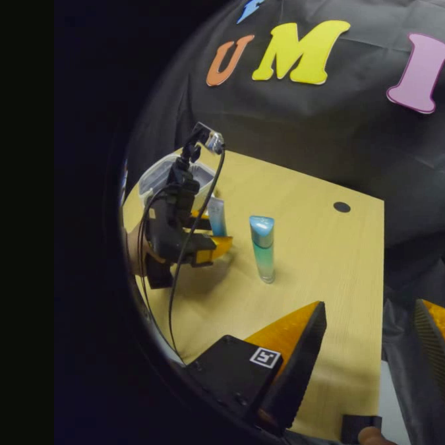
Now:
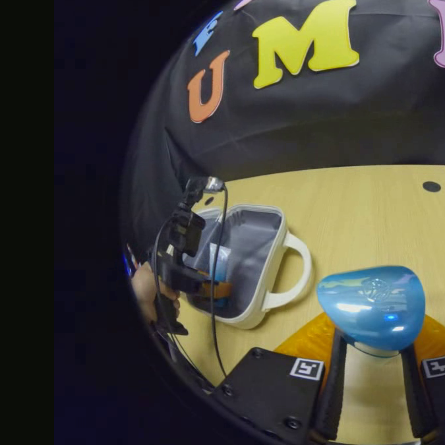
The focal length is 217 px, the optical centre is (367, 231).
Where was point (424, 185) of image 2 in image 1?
[336, 204]
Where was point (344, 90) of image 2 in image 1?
[309, 104]
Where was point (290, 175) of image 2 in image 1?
[242, 160]
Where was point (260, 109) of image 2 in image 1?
[248, 96]
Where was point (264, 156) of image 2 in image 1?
[233, 138]
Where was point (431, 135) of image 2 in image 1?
[367, 163]
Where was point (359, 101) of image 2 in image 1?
[316, 116]
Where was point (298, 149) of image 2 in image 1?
[257, 142]
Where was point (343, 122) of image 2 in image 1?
[297, 130]
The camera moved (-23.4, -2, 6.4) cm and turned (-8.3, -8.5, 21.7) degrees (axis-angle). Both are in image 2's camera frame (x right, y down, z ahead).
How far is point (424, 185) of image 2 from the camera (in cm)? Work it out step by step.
Same point in image 1: (336, 204)
Lens distortion: too large to triangulate
Estimated depth: about 63.6 cm
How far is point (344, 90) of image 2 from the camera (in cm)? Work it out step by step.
Same point in image 1: (309, 104)
Lens distortion: too large to triangulate
Estimated depth: about 51.4 cm
